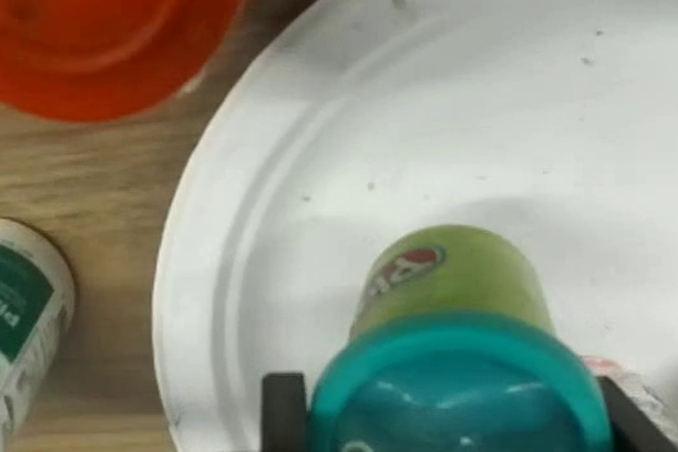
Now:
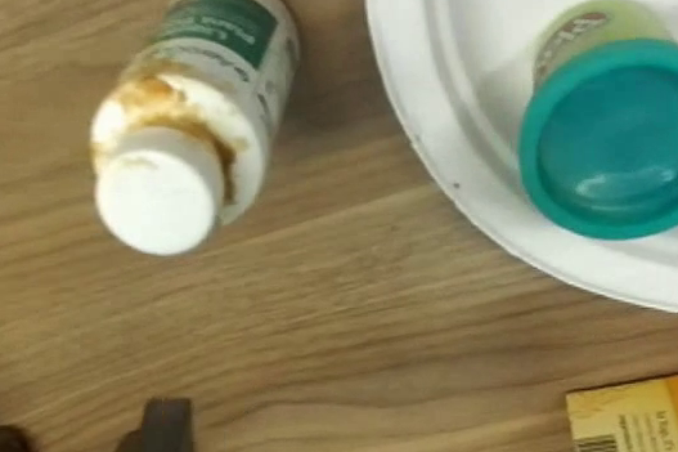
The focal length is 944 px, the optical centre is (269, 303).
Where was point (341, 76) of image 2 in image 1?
[114, 346]
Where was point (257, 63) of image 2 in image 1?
[14, 353]
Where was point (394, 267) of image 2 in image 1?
out of view
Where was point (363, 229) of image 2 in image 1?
out of view
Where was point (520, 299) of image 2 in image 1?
out of view
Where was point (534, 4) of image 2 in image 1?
[324, 330]
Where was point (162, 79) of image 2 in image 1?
out of view
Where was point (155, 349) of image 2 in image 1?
out of view
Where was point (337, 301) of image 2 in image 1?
out of view
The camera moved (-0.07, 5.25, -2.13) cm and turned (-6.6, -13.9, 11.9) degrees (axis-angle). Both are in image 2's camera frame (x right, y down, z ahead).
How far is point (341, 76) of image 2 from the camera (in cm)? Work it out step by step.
In image 1: (114, 346)
Lens distortion: small
Without the rotation = (114, 346) rotated by (6.6, 13.9, -11.9) degrees = (344, 245)
Disparity in y = 245 - 76 = 169 px
Pixels from centre = 245 - 303 = -58 px
Depth = (focal length * move down - pixels from centre * move ahead) / disparity = (944 * 5.25 - (-58) * (-2.13)) / 169 = (4956 - 123.54) / 169 = 4832.46 / 169 = 28.6 cm
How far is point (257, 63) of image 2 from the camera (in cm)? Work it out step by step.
In image 1: (14, 353)
Lens distortion: small
Without the rotation = (14, 353) rotated by (6.6, 13.9, -11.9) degrees = (252, 271)
Disparity in y = 271 - 63 = 208 px
Pixels from centre = 271 - 303 = -32 px
Depth = (focal length * move down - pixels from centre * move ahead) / disparity = (944 * 5.25 - (-32) * (-2.13)) / 208 = (4956 - 68.16) / 208 = 4887.84 / 208 = 23.5 cm
